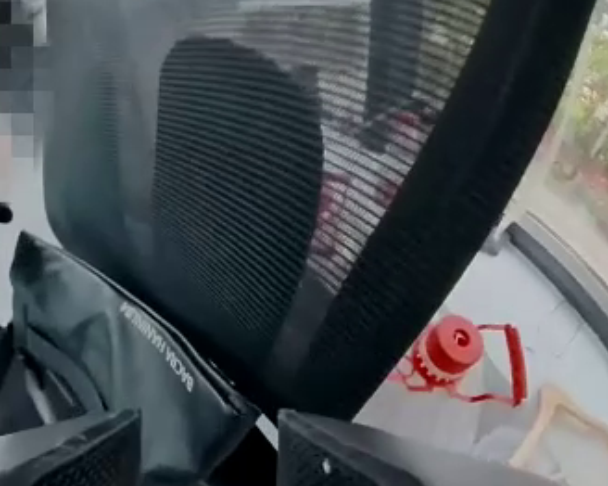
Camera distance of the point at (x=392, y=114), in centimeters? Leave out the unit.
11.8
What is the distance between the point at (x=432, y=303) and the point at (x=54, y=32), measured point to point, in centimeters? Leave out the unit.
44.9
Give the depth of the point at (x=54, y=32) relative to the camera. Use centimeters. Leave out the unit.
21.0
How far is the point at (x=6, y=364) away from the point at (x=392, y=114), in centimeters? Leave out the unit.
51.6
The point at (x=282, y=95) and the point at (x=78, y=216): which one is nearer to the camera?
point at (x=282, y=95)
